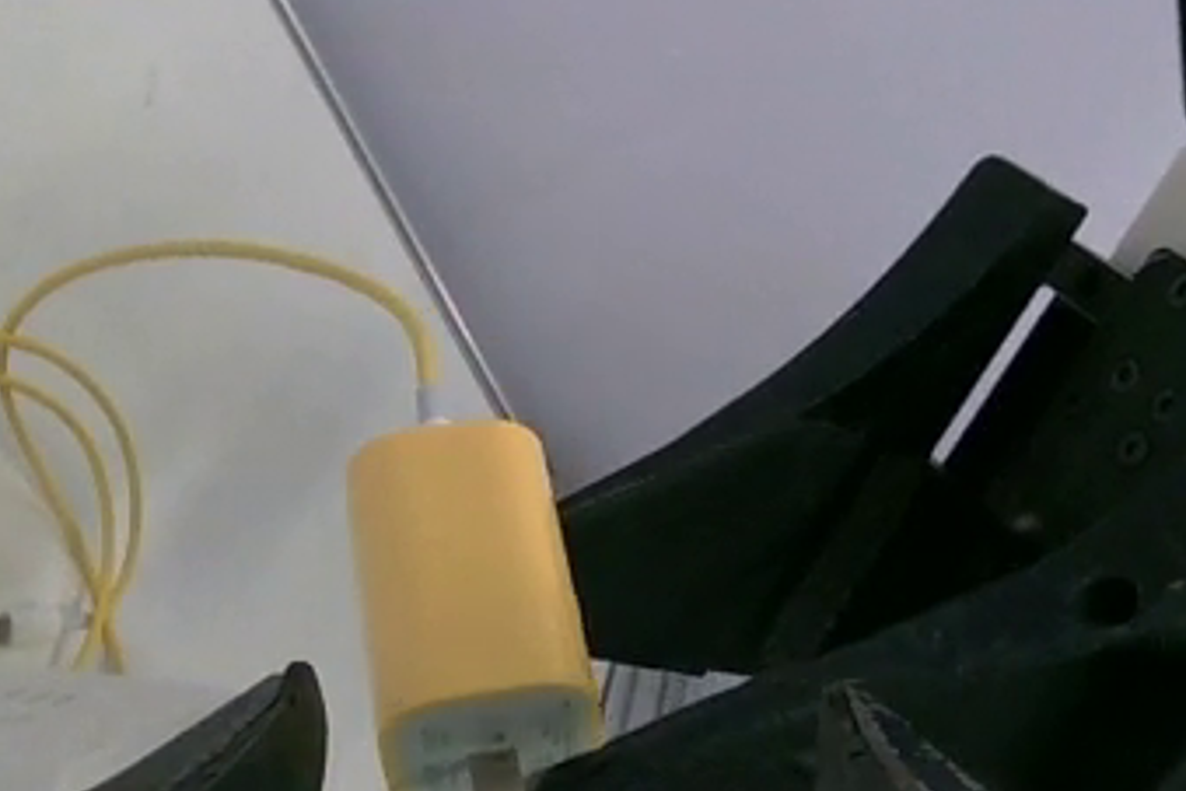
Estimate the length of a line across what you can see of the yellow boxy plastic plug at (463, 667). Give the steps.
Actual span ≈ 2.6 cm
Opposite edges: (374, 679), (586, 653)
Apparent span = sqrt((586 - 374)^2 + (679 - 653)^2) = 214 px
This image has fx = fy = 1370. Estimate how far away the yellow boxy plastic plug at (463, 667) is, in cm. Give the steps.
Depth = focal length * actual span / apparent span = 1370 * 2.6 / 214 = 16.6 cm
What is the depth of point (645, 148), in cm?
65.8
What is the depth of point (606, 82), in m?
0.644
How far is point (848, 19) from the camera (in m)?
0.610
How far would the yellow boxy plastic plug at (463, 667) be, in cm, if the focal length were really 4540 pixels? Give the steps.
Depth = focal length * actual span / apparent span = 4540 * 2.6 / 214 = 55.2 cm
